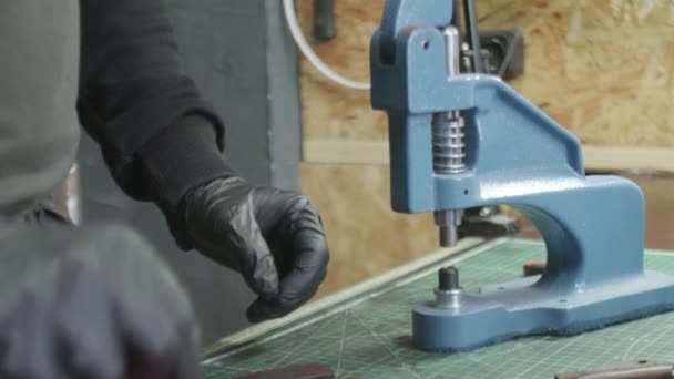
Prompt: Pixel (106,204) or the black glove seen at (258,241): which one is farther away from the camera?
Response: Pixel (106,204)

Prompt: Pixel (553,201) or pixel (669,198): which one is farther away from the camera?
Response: Pixel (669,198)

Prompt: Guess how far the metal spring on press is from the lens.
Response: ~112.2 cm

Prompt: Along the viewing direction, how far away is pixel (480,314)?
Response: ~115.0 cm

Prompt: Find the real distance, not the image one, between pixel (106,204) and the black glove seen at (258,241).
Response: ~51.5 cm

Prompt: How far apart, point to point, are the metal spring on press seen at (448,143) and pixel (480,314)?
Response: ~13.0 cm

